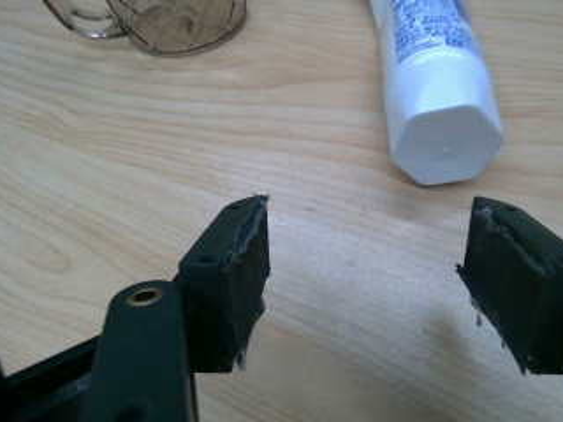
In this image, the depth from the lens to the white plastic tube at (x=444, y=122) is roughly 12 cm.
